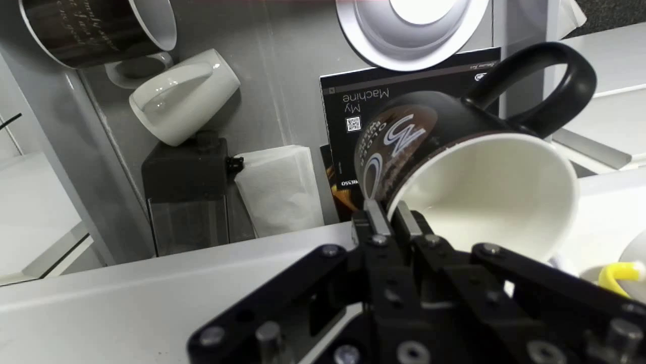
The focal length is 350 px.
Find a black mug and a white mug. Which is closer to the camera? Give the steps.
Black mug: at (469, 172), depth ≈ 20.9 cm
White mug: at (186, 96), depth ≈ 35.4 cm
Compare the depths: 20.9 < 35.4
Closer to the camera: black mug
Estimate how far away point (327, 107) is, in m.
0.421
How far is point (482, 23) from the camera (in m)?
0.388
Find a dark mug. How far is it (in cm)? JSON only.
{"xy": [96, 30], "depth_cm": 31.1}
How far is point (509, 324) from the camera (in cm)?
7.7
